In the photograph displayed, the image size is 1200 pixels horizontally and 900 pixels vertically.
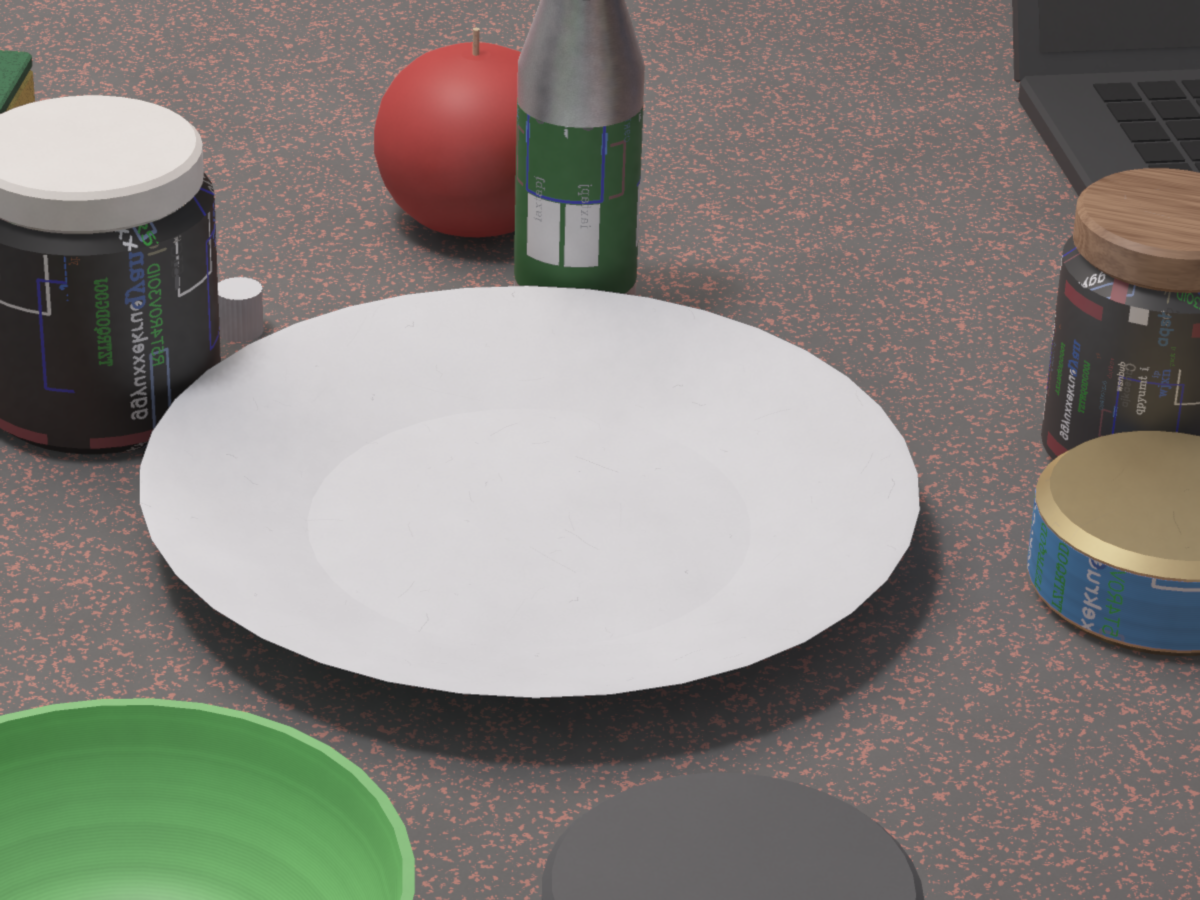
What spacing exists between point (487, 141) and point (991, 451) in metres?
0.222

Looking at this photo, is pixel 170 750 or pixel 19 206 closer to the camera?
pixel 170 750

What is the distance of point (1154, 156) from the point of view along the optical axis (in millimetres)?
1255

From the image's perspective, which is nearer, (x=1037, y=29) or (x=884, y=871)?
(x=884, y=871)

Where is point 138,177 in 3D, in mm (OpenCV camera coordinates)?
(-148, -88, 1024)

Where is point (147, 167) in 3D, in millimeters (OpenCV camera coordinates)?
(-146, -91, 1030)

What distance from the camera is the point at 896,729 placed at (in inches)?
37.19

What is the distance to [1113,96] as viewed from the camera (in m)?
1.303

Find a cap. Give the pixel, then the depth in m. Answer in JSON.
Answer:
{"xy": [240, 309], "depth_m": 1.127}

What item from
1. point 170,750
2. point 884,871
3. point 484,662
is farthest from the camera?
point 484,662

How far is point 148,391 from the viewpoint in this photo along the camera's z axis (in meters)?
1.053

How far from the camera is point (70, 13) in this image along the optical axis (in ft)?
4.516

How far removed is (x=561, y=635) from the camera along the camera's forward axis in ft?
3.197

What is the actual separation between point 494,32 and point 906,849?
0.574 metres

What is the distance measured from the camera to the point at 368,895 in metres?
0.826

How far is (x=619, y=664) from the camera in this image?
947 millimetres

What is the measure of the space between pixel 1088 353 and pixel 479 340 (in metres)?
0.214

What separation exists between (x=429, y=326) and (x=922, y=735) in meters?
0.262
